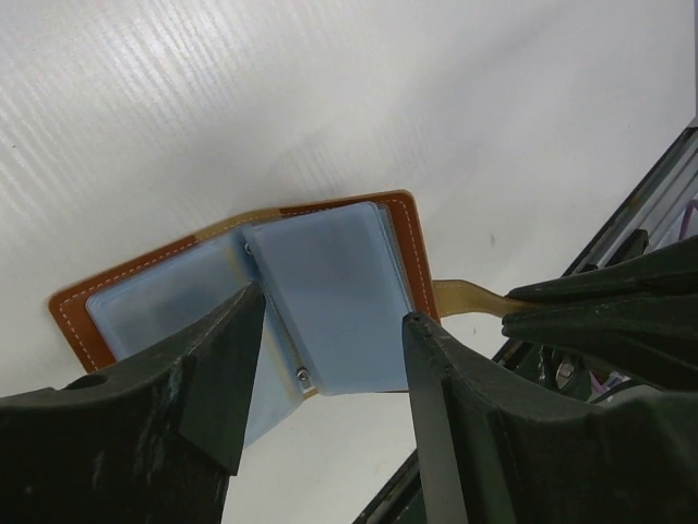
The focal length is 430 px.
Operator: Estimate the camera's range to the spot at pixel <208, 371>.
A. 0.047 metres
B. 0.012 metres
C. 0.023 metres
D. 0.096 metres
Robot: D.
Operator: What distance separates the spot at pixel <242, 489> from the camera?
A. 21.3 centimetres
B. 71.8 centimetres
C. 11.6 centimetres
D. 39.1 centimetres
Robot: A.
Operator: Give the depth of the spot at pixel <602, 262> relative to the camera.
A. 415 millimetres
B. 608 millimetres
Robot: A.
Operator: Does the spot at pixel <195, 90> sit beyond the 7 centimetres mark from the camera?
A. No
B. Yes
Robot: B.
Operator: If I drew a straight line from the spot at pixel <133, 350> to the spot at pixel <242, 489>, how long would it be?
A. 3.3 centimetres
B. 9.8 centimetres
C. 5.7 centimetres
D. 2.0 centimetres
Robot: B.
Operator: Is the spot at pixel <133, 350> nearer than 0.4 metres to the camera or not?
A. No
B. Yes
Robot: B.
